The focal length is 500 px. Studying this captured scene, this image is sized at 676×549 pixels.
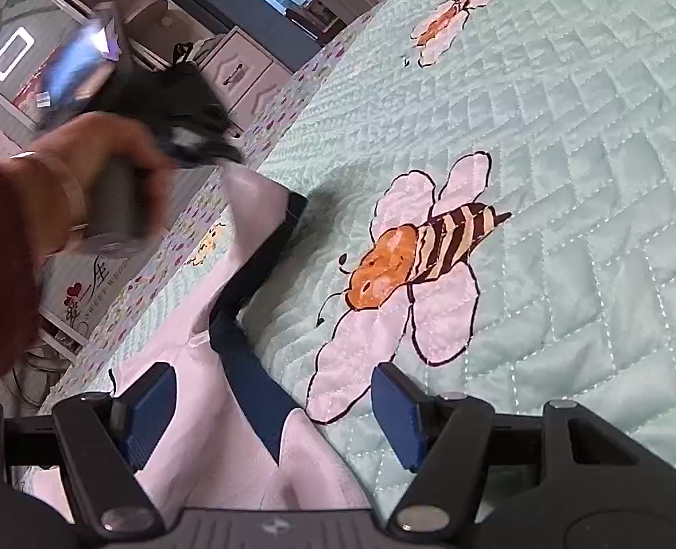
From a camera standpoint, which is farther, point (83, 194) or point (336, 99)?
point (336, 99)

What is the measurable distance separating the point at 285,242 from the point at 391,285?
15.7 centimetres

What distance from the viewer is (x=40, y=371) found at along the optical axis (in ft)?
7.29

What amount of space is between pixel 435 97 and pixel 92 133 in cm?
21.9

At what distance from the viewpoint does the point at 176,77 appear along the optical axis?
32.0 centimetres

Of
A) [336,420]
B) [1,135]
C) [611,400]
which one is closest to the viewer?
[611,400]

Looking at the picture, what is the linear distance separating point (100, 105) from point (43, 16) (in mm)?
2404

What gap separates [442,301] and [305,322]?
0.315 ft

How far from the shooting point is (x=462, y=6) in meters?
0.41

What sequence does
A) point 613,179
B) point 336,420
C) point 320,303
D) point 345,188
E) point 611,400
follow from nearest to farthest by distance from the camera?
point 611,400, point 613,179, point 336,420, point 320,303, point 345,188

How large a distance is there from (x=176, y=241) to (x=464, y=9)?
2.903ft

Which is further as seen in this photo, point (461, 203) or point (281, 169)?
point (281, 169)

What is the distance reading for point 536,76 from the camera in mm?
211

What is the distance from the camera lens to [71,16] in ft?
6.52

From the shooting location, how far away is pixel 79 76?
0.28m

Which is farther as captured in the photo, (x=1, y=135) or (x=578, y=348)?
(x=1, y=135)

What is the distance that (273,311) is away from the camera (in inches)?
11.71

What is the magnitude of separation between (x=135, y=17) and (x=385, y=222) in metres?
2.53

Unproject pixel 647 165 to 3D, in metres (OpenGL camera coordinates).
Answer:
(0.090, 0.030, -0.122)

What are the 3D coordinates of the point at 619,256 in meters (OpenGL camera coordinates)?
(0.073, 0.004, -0.115)

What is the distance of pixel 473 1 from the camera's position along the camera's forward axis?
38.5cm

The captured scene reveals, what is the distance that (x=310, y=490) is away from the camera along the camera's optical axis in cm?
15.3

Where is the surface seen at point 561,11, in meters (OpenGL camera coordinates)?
(0.127, 0.141, -0.228)
